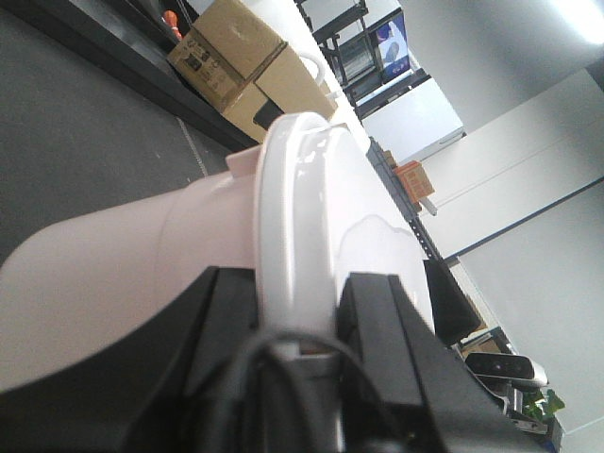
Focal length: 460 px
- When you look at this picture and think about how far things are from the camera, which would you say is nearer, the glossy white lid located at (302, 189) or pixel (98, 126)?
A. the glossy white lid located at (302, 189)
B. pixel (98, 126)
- A
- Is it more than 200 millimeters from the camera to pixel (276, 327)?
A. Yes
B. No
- B
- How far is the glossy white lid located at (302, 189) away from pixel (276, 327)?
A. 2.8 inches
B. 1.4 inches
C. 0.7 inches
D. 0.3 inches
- B
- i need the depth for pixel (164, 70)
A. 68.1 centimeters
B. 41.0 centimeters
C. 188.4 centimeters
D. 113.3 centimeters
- D
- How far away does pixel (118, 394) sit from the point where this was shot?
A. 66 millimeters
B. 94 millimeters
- A
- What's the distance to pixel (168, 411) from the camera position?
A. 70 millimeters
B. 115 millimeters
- A
